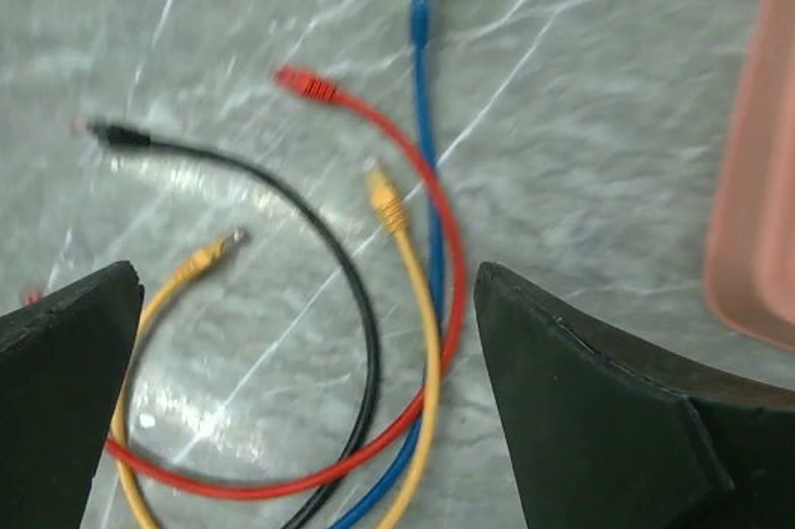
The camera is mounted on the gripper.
- gripper advance to level with the red plug seen at [305, 83]: 0.176 m
